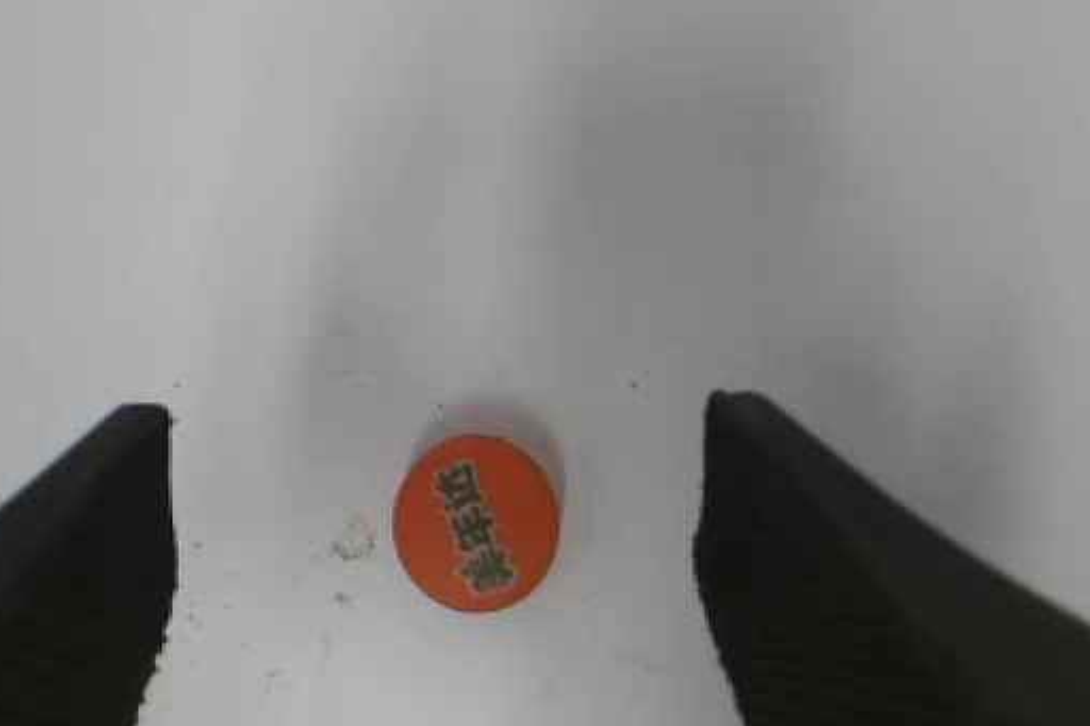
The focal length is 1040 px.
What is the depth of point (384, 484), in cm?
18.4
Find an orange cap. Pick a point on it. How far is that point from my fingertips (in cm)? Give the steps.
Where the fingertips would meet: at (439, 482), depth ≈ 12.1 cm
Orange cap: at (475, 516), depth ≈ 16.9 cm
Ahead = object depth - fingertip depth = 16.9 - 12.1 = 4.8 cm
Right of the fingertips ≈ 0.5 cm
Down from the fingertips ≈ 1.5 cm
Total distance = √(ahead² + right² + down²) = √(4.8² + 0.5² + 1.5²) = 5.1 cm
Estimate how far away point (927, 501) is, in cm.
17.6
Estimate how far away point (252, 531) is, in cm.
18.5
